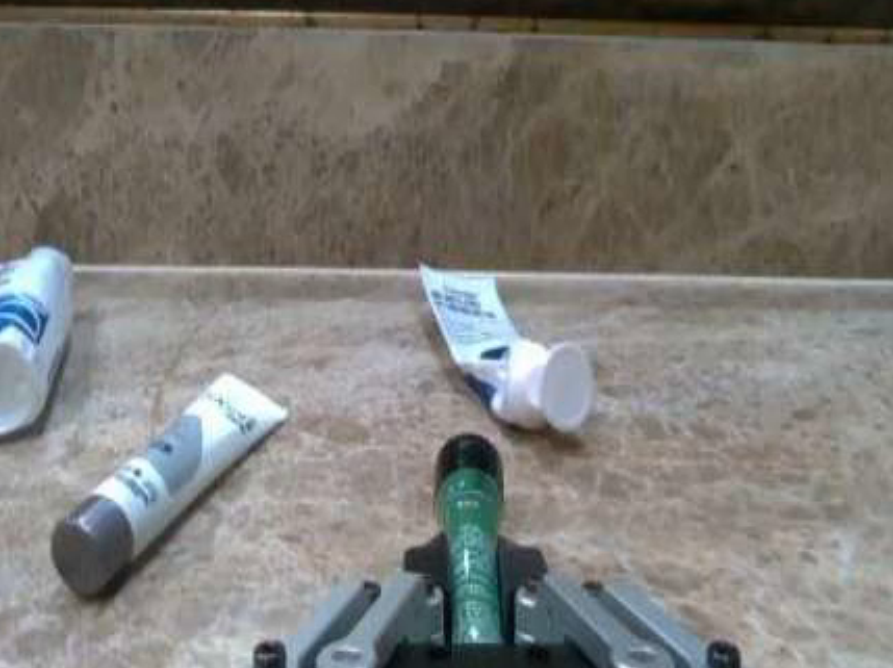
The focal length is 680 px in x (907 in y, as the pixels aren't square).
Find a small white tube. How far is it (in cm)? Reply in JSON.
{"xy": [150, 490], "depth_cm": 23.3}
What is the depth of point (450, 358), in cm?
36.9
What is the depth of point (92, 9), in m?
0.43
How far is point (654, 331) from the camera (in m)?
0.40
